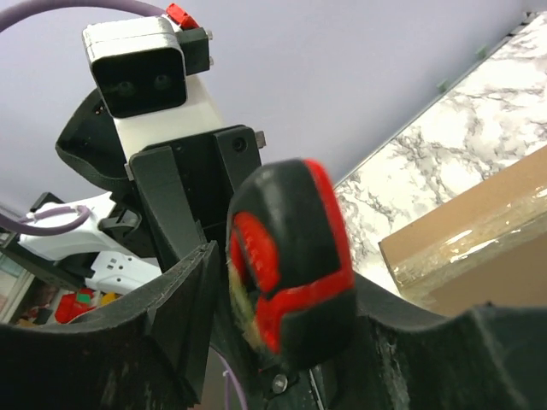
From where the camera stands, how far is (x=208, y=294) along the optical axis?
128mm

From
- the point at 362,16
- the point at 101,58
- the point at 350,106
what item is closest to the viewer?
the point at 101,58

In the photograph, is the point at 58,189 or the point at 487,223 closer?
the point at 487,223

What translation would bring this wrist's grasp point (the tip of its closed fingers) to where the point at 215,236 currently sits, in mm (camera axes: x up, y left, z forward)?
(3, 29, 45)

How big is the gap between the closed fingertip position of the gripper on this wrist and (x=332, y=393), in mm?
70

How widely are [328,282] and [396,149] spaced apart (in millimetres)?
685

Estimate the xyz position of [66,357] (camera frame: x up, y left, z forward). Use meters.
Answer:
(-0.022, 0.031, 0.048)

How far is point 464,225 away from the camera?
0.294 metres

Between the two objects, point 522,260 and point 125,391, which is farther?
point 522,260

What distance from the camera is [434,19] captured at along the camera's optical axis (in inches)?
26.14

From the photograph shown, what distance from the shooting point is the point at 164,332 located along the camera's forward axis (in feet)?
0.261

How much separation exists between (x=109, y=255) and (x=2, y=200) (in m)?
0.322

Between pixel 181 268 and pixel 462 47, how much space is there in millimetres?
818

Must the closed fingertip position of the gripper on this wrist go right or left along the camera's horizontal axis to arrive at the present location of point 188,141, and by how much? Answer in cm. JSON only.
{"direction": "left", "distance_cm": 4.0}

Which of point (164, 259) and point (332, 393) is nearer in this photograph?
point (332, 393)

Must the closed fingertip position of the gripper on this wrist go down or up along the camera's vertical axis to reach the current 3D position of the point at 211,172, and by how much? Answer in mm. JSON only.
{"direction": "up", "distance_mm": 39}

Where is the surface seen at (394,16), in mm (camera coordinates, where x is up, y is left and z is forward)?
(371, -230, 644)

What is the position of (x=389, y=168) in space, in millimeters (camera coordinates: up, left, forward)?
(78, -227, 671)

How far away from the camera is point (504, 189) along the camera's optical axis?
0.945ft

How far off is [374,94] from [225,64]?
1.057 feet

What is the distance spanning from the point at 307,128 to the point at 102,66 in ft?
1.985

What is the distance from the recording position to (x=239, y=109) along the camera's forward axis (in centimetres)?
67.2

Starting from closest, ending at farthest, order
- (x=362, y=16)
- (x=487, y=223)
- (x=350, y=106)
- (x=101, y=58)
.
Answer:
(x=101, y=58), (x=487, y=223), (x=362, y=16), (x=350, y=106)

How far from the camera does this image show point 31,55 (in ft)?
1.727

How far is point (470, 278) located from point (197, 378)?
27.2 centimetres

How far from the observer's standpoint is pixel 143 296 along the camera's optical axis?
8.7 centimetres

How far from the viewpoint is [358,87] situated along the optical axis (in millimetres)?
701
